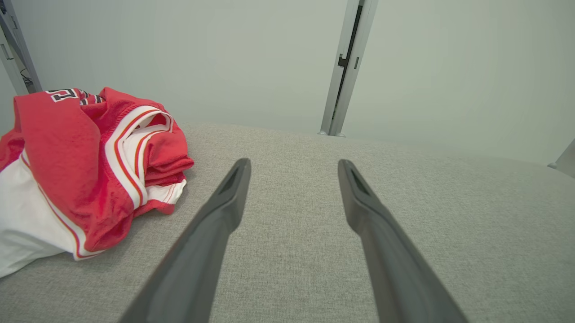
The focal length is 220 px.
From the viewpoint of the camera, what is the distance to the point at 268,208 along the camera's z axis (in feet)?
0.865

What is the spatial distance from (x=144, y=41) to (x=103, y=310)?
0.728m

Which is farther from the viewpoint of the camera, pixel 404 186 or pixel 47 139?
pixel 404 186

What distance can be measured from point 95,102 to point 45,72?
0.768 m

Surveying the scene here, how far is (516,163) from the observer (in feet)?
1.582

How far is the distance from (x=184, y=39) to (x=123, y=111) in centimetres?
49.1

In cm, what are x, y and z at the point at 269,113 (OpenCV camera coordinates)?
(-6.0, -14.1, 75.8)

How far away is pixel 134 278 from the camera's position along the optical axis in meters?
0.182

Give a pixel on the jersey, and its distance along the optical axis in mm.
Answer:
(67, 170), 176 mm

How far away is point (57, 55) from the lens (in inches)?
26.03

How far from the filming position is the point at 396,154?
0.424 meters

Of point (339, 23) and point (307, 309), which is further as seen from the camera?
point (339, 23)

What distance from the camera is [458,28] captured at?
614mm

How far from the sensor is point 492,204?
31.7cm

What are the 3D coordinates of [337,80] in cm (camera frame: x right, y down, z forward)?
(16.5, -23.6, 70.5)

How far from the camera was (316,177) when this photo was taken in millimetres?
323

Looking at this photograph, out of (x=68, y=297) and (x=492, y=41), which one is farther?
(x=492, y=41)

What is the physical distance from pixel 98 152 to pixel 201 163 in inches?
5.30
